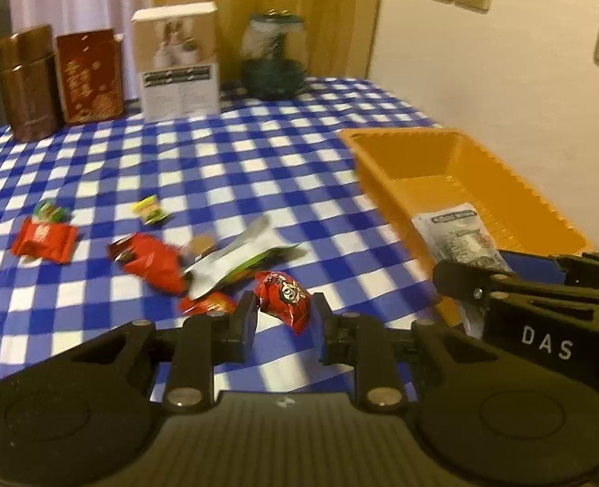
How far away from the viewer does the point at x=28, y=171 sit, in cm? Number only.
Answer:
37.3
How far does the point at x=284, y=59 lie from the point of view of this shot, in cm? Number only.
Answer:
55.1
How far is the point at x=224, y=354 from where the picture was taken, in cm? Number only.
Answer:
9.8
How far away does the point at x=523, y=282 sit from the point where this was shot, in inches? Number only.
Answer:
4.5
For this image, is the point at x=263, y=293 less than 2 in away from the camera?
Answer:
No
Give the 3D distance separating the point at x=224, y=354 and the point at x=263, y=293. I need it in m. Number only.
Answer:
0.052
